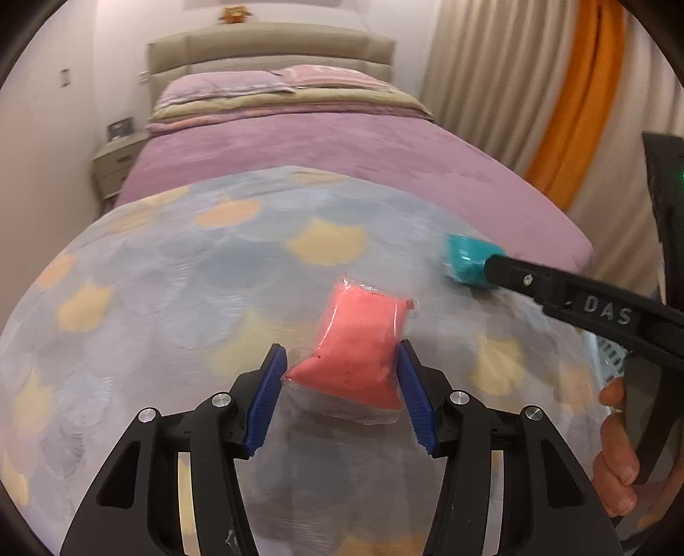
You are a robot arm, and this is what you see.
Point to the pink packet, then give the depth in cm. If something is missing from the image, reply "not visible".

(355, 342), 11.8 cm

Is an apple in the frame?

No.

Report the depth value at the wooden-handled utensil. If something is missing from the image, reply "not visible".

not visible

